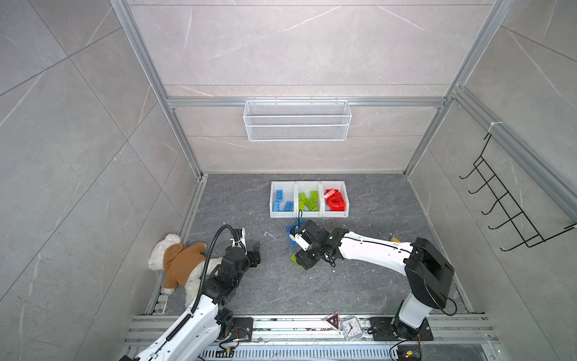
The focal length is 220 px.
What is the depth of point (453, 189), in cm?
94.3
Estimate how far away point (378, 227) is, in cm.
101.4
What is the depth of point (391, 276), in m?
0.872
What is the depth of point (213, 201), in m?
1.116
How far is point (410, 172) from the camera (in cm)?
124.8
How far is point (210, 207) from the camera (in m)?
1.082
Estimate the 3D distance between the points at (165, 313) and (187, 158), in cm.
71.7
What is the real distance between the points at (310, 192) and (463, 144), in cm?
67.5
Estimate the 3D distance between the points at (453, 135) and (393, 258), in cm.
76.0
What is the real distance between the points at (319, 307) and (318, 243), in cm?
30.0
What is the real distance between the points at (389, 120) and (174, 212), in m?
1.101
